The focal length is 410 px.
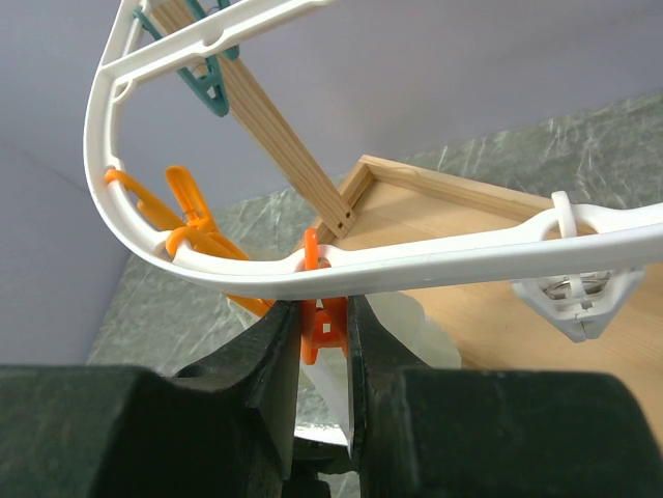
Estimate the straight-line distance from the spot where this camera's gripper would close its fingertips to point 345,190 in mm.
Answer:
534

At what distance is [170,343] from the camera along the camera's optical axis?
29.83 inches

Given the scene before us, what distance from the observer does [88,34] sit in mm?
598

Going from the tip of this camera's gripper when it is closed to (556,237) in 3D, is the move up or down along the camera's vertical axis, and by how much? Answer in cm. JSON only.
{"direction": "up", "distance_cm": 2.1}

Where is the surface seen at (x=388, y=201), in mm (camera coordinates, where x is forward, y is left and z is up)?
(675, -82, 74)

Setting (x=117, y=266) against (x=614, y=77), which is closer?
(x=614, y=77)

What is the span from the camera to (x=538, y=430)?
31 mm

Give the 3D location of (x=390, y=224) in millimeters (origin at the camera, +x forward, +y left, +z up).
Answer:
(650, -81, 35)

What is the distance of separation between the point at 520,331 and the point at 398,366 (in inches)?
17.71

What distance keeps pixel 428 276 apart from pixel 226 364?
0.170 feet

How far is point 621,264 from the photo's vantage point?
9.2 centimetres

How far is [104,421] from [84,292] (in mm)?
1033

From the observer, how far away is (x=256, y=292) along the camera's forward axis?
0.118 m

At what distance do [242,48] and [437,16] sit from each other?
0.276 metres

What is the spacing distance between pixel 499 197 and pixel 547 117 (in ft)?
0.644

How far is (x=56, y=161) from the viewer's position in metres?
0.859

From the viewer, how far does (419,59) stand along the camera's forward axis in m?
0.570

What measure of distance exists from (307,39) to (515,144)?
1.138 ft

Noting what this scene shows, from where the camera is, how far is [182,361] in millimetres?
719

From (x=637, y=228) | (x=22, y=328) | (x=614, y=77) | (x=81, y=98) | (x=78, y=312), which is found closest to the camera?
(x=637, y=228)

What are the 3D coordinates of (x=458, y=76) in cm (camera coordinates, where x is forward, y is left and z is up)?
(58.4, -17.2, 24.6)

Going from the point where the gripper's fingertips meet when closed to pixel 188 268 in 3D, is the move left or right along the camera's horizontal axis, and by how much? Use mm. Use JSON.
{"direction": "left", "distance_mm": 42}

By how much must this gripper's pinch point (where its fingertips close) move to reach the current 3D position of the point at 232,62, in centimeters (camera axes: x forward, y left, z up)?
(30.2, 11.4, 22.4)

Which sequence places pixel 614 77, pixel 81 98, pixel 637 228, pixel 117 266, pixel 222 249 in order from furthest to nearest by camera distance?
pixel 117 266
pixel 81 98
pixel 614 77
pixel 222 249
pixel 637 228

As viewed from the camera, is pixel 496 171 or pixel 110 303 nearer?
pixel 496 171

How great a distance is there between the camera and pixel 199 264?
127 millimetres

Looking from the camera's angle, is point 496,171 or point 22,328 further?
point 22,328
